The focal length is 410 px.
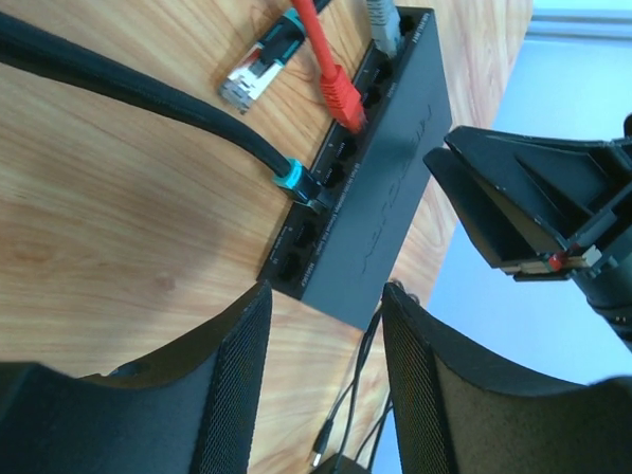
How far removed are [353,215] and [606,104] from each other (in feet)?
1.648

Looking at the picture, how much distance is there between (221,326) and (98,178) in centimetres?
5.4

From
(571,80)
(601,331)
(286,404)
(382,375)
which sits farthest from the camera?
(571,80)

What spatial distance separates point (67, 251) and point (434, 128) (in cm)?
21.6

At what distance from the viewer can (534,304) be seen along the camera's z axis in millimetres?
497

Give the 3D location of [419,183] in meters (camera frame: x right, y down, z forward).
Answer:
(0.067, -0.034, 0.264)

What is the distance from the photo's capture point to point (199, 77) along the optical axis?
0.131m

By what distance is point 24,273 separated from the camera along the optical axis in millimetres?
105

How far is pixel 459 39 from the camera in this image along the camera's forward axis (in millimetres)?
327

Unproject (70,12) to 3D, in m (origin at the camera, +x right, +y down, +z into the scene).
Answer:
(-0.057, -0.052, 0.097)

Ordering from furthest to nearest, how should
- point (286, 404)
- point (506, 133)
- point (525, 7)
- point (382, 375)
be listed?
point (525, 7) > point (382, 375) > point (286, 404) > point (506, 133)

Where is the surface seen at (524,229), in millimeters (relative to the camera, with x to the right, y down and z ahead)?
(107, -4, 207)

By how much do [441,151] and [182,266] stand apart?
6.58 inches

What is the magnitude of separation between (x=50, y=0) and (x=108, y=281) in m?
0.074

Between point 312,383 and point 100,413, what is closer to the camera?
point 100,413

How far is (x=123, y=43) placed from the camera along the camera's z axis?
10.9 cm

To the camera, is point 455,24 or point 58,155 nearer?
point 58,155

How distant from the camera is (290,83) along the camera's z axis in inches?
6.68

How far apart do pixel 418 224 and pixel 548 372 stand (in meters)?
0.272

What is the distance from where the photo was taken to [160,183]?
5.16 inches

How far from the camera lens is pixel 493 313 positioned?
51.4 cm

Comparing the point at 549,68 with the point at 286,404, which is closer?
the point at 286,404

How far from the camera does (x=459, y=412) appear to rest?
60 mm
